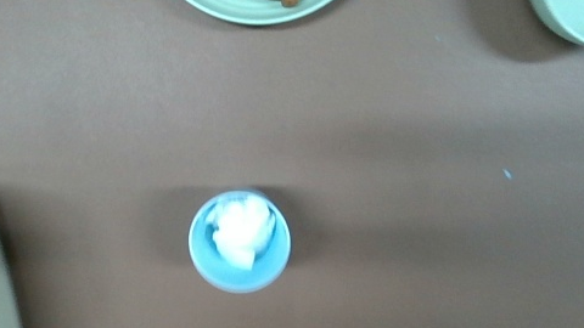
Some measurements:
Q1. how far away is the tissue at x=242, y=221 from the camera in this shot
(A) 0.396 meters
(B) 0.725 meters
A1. A

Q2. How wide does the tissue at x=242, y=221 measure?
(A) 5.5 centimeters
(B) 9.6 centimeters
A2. A

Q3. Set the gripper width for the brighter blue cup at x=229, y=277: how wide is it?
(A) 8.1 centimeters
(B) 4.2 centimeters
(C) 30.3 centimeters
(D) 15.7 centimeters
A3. A

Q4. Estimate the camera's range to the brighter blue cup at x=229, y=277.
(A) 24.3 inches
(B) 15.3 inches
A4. B

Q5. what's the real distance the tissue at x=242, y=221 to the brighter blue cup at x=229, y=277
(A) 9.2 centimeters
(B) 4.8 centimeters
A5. B

